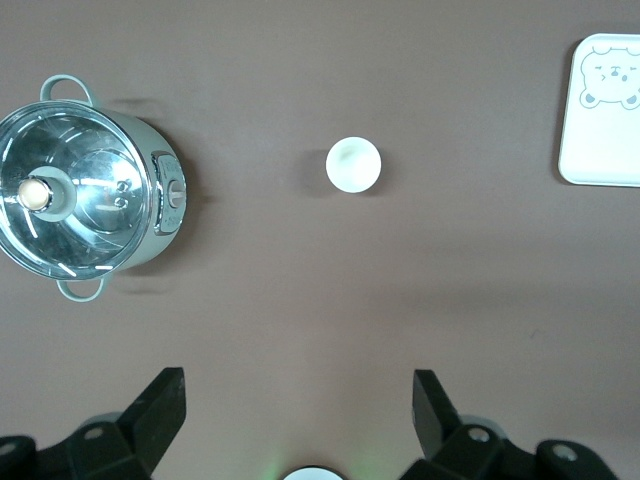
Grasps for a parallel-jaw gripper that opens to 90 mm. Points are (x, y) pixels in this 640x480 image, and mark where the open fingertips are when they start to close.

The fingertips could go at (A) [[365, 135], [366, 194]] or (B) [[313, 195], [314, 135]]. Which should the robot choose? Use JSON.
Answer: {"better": "A", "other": "misses"}

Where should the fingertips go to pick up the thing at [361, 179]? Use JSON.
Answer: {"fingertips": [[326, 151], [379, 180]]}

